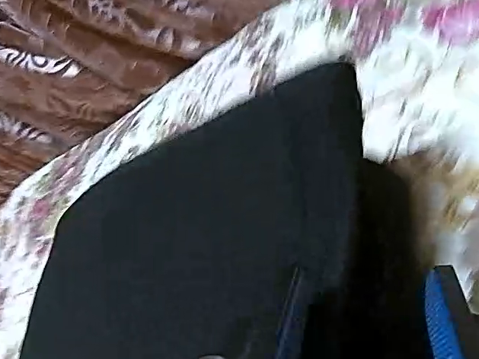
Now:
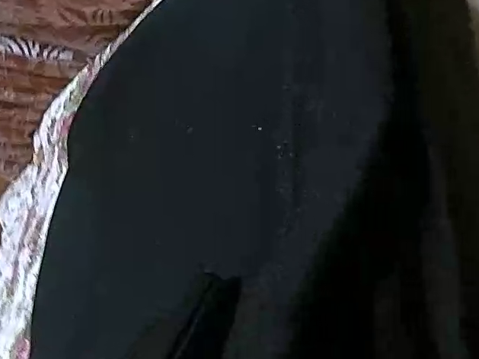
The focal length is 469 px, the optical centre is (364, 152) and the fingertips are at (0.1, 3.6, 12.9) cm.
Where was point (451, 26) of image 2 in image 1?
[406, 208]
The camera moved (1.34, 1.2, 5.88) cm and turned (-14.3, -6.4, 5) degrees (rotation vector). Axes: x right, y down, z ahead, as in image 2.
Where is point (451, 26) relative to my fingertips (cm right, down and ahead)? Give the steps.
Same point in image 1: (406, 208)
Lens distortion: too large to triangulate
Depth by eye ~ 15.4 cm
Right of the camera ~ 3.0 cm
Down from the camera ~ -4.3 cm
From the fingertips = (right, down, depth) - fingertips = (3.0, -4.3, 15.4) - (0.1, 3.6, 12.9) = (2.9, -7.9, 2.5) cm
Would the fingertips close on that exact spot? no
